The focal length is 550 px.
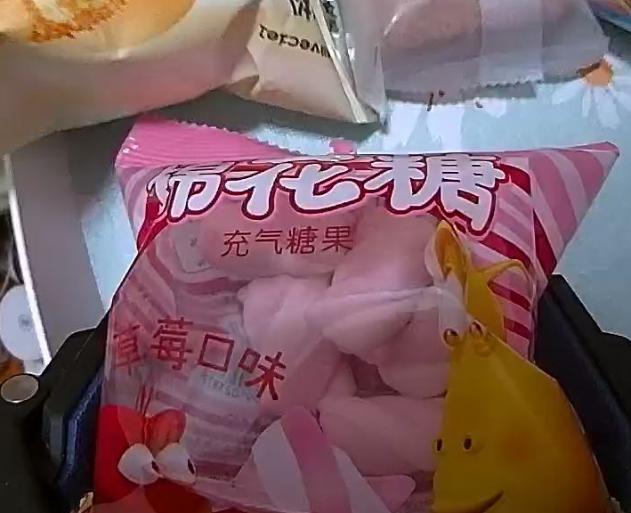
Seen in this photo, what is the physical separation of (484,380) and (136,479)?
0.176 ft

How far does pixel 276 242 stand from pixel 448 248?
0.092 ft

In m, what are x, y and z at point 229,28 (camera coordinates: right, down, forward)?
(-0.021, -0.052, 0.119)

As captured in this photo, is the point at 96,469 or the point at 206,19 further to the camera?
the point at 206,19

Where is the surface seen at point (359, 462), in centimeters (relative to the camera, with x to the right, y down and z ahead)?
(0.6, 3.0, 7.6)

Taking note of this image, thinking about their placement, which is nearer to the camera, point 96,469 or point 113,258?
point 96,469

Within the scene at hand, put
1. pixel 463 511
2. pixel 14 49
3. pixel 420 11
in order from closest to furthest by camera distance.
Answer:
pixel 463 511 < pixel 14 49 < pixel 420 11

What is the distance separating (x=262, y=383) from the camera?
0.269 ft

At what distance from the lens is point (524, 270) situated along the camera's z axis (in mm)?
89

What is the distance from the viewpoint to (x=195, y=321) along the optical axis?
0.286 feet

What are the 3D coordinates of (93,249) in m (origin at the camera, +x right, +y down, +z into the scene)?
(-0.064, 0.000, 0.150)

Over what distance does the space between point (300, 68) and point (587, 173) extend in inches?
2.96

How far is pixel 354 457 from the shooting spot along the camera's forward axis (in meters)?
0.08

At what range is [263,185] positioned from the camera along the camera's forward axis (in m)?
0.10

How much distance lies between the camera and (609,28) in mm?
147

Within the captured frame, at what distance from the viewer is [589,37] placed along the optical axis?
5.35 inches

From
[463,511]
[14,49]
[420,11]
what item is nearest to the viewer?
[463,511]

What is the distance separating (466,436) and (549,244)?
0.134ft

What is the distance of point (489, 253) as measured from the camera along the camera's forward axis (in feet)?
0.29

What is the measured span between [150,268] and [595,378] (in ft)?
0.25

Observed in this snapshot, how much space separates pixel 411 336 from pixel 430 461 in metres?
0.02

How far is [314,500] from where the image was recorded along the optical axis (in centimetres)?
7.5

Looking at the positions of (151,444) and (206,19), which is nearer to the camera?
(151,444)
